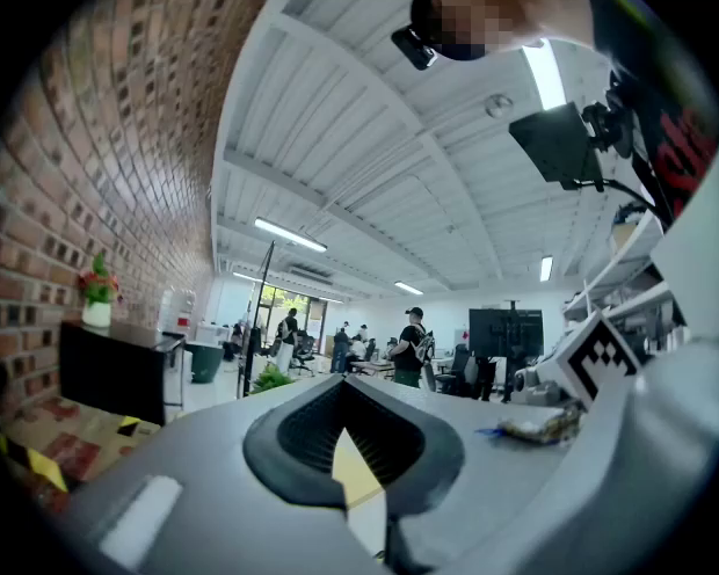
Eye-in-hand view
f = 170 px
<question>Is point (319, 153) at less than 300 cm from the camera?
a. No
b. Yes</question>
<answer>b</answer>
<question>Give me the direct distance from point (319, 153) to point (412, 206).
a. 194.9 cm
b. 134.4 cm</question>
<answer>b</answer>
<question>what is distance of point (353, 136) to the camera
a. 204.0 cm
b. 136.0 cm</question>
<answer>b</answer>
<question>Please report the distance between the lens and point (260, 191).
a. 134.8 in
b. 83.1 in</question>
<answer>b</answer>
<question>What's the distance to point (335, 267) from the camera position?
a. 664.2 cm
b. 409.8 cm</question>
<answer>b</answer>
